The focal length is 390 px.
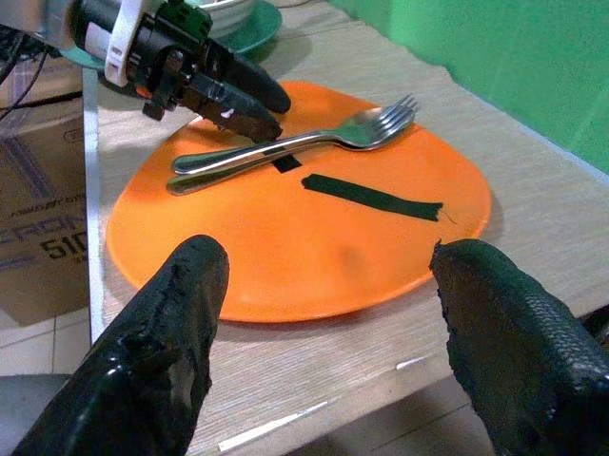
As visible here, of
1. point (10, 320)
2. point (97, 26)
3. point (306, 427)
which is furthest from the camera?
point (10, 320)

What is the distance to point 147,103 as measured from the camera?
0.812ft

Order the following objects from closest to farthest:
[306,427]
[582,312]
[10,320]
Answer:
1. [306,427]
2. [582,312]
3. [10,320]

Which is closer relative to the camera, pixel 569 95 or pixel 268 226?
pixel 268 226

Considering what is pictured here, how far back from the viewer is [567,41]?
25.7 cm

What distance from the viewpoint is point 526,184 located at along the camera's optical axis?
0.25m

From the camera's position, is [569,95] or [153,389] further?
[569,95]

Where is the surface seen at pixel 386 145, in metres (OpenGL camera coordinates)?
(0.061, 0.057, -0.280)

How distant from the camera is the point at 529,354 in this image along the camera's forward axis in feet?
0.20

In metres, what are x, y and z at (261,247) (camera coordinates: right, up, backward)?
(-0.024, -0.014, -0.221)

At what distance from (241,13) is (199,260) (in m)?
0.34

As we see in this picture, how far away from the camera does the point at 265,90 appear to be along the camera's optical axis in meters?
0.29

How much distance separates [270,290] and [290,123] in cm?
15.5

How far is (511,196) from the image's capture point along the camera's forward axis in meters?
0.24

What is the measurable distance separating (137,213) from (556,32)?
1.004 ft

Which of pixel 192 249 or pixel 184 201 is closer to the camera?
pixel 192 249

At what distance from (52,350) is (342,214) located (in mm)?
966

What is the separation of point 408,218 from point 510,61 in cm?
17.9

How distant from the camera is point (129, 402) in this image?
0.191 feet

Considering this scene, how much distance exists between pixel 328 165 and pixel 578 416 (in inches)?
8.93

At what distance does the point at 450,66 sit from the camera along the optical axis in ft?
1.20

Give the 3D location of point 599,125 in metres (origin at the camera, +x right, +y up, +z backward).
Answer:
(0.199, 0.066, -0.254)

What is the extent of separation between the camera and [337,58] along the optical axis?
1.320ft
